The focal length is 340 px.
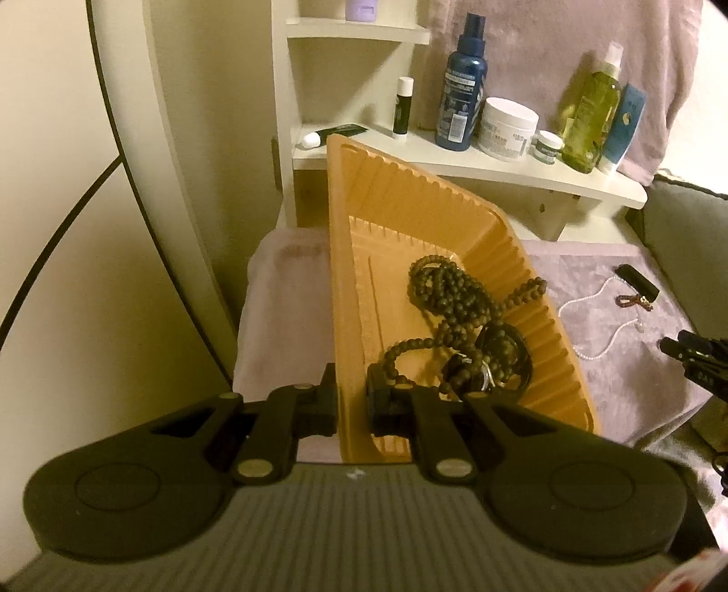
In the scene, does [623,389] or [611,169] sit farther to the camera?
[611,169]

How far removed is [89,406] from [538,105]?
63.2 centimetres

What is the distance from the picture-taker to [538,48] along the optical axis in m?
0.266

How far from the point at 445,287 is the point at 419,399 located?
211 mm

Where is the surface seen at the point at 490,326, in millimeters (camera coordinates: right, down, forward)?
(111, 31, 264)

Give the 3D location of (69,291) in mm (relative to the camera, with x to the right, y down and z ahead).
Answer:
(-288, 2, 246)

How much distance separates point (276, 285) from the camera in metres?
0.322

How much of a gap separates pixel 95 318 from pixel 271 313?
0.214 meters

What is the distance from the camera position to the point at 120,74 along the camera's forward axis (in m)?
0.242

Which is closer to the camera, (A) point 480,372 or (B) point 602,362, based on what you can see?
(A) point 480,372

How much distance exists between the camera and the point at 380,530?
4.4cm

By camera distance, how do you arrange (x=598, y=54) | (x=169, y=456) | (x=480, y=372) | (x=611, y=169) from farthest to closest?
(x=611, y=169) > (x=598, y=54) > (x=480, y=372) > (x=169, y=456)

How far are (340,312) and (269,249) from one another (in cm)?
23.3

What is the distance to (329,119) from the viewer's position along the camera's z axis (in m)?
0.361

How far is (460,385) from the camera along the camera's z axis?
223 millimetres

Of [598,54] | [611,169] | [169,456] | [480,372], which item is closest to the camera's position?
[169,456]

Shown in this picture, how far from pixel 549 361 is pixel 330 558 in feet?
0.801

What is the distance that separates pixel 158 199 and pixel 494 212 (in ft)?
1.354

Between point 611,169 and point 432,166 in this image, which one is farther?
point 611,169

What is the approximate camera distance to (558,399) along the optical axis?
7.96 inches

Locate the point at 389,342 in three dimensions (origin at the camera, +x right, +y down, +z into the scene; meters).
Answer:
(0.023, 0.037, 0.237)

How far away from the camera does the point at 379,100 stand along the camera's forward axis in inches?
13.63

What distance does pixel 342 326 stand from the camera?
0.140 m
